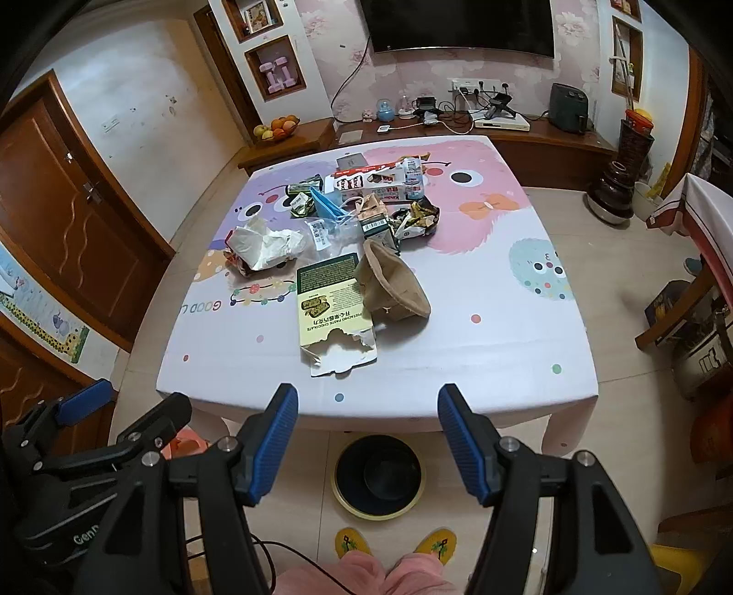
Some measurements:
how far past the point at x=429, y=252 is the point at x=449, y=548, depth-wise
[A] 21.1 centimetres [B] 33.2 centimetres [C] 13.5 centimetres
[A]

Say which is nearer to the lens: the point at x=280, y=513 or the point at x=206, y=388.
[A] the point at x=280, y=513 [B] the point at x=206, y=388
[B]

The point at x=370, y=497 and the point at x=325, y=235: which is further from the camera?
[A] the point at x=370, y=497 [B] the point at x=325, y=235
[A]

